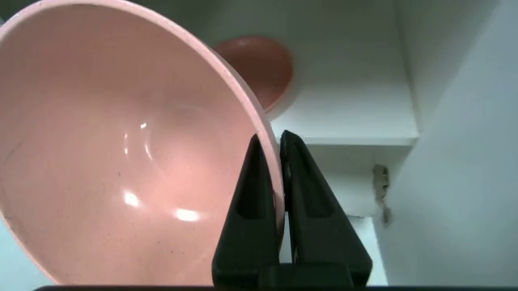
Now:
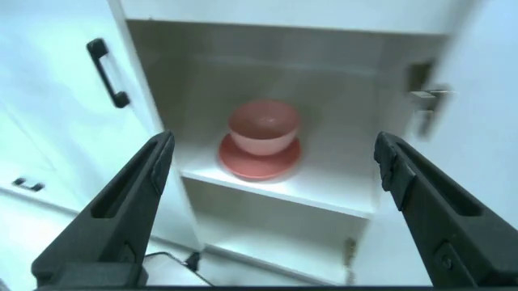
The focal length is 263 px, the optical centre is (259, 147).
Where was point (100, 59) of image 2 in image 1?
out of view
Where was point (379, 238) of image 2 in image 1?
[439, 176]
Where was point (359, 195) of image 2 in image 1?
[394, 114]
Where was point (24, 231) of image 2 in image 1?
hidden
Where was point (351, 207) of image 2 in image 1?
[385, 135]
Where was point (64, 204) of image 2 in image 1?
hidden
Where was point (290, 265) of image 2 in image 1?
hidden
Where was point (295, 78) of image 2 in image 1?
out of view
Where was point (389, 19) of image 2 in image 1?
out of view
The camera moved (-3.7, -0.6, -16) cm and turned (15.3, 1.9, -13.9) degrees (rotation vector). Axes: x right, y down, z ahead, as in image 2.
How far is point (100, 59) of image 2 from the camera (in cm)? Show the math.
Match in image 1: out of view, so can't triangulate
Estimated depth ~ 36.2 cm
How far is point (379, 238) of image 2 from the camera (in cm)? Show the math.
Match in image 1: (439, 176)
Lens distortion: small
Corrected for the turn = (439, 176) rotated by (-15.3, -1.9, 13.9) degrees = (420, 295)
Shift in y = 295 - 238 = 57 px
Pixels from centre = 295 - 147 = 148 px
Depth = (focal length * move down - pixels from centre * move ahead) / shift = (263 * (-0.6) - 148 * (-16)) / 57 = (-157.8 - (-2368)) / 57 = 2210.2 / 57 = 38.8 cm
